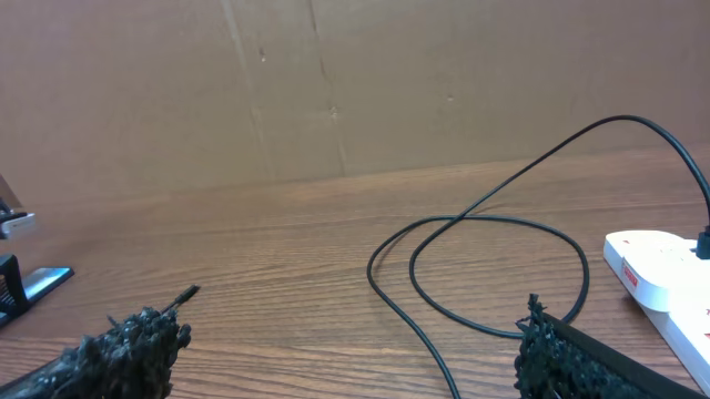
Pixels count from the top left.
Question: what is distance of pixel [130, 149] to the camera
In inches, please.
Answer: Around 28.5 in.

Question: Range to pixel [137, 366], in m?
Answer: Around 0.078 m.

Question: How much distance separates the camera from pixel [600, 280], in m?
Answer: Around 0.327 m.

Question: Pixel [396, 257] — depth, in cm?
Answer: Around 41.6 cm.

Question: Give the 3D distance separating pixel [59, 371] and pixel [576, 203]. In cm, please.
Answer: Around 50.4 cm.

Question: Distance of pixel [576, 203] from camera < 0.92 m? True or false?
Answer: True.

